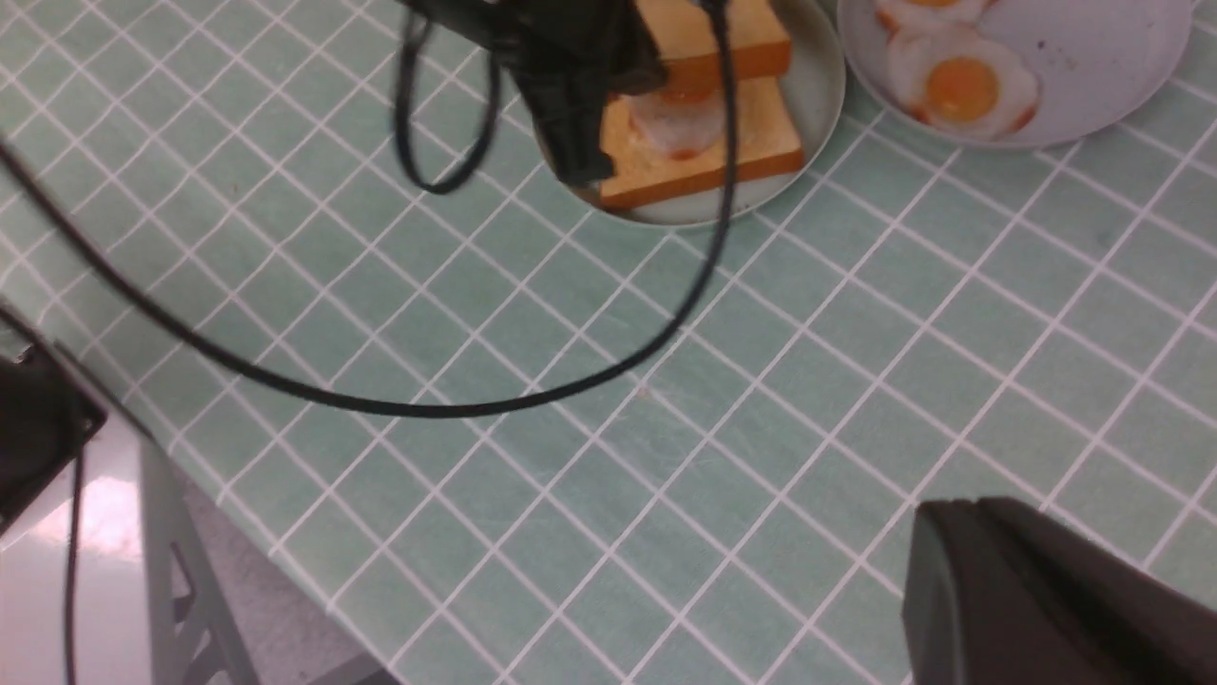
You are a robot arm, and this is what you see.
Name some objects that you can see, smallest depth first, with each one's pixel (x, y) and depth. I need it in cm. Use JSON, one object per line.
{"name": "white plate", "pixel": [1095, 62], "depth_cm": 48.8}
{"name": "fried egg", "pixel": [955, 79], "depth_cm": 49.0}
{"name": "white plate", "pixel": [813, 88], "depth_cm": 51.2}

